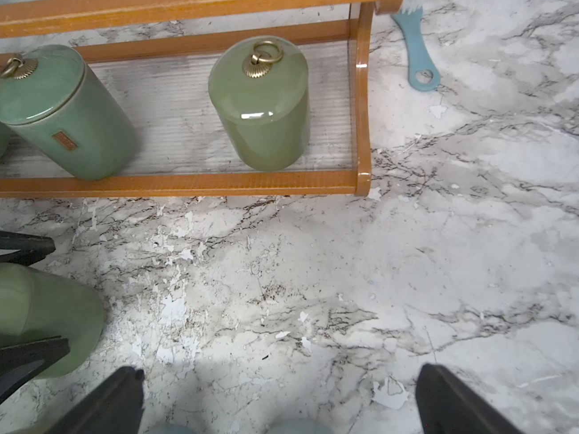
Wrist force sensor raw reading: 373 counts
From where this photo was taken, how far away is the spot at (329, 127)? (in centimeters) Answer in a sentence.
From the viewpoint of this photo, the spot at (329, 127) is 30.5 cm away.

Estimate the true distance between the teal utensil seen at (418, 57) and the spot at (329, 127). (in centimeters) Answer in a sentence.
The spot at (329, 127) lies at a distance from the teal utensil seen at (418, 57) of about 12.4 cm.

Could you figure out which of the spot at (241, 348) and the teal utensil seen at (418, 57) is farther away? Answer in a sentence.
In terms of distance to the camera, between the spot at (241, 348) and the teal utensil seen at (418, 57) the larger belongs to the teal utensil seen at (418, 57).

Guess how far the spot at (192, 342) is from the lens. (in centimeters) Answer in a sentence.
Looking through the camera, the spot at (192, 342) is about 25.3 cm away.

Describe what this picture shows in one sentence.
A gripper's camera looks down on a marble-patterned surface with green lidded canisters, some in a wooden-framed rack, and a small blue utensil at the top right.

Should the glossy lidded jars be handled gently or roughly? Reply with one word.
Gently

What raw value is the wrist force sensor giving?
The wrist force sensor reads 373 counts.

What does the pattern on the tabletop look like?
It has a white marble look with grey and brownish veins.

